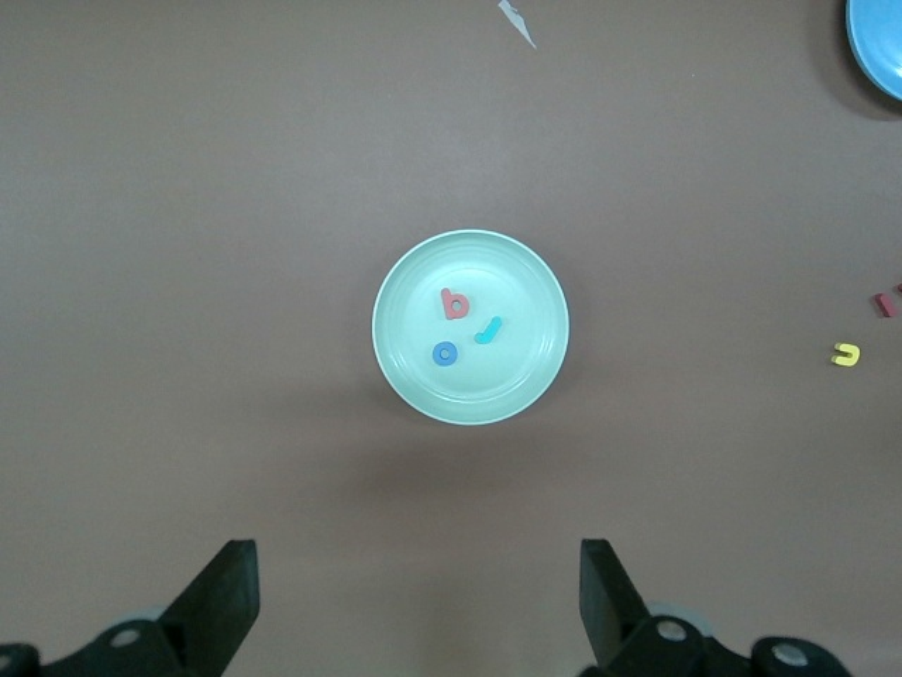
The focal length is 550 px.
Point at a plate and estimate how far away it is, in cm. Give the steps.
Position in the image: (471, 320)
Edge pixels: (372, 327), (568, 327)
Size in pixels = 568 − 372 = 196 px
Actual size ≈ 19.6 cm
Depth = focal length × actual size / size in pixels = 550 × 19.6 / 196 = 55.0 cm
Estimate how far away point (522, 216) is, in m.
0.557
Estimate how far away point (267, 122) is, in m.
0.536
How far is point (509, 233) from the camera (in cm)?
56.0
